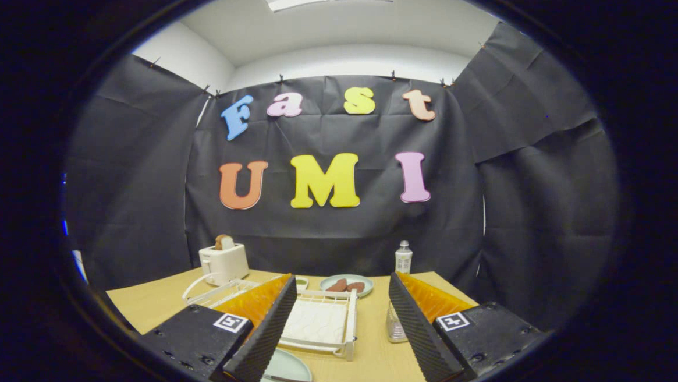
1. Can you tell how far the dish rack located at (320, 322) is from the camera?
341 millimeters.
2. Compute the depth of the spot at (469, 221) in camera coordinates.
851 millimeters.
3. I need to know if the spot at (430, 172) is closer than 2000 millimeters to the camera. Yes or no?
Yes.
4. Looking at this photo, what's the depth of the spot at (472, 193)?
873 millimeters.
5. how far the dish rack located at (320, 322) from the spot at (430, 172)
937 millimeters.
